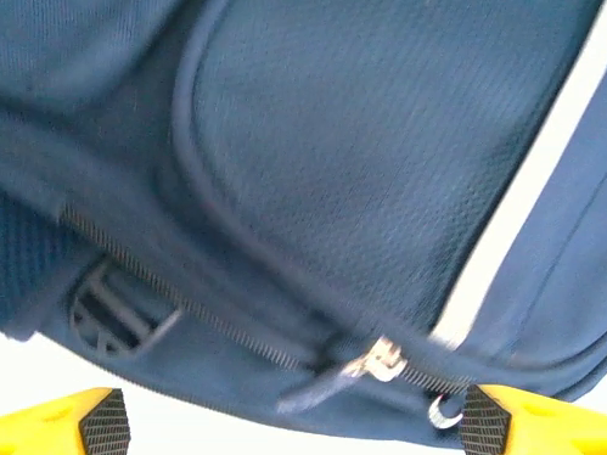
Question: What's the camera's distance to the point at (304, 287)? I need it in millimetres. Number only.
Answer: 124

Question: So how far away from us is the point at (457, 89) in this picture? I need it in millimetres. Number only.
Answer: 138

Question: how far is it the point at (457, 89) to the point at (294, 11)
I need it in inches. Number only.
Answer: 2.0

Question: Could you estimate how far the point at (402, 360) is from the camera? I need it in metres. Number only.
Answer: 0.134

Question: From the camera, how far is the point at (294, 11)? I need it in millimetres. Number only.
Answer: 126

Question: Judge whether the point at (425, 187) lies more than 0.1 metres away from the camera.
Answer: Yes.

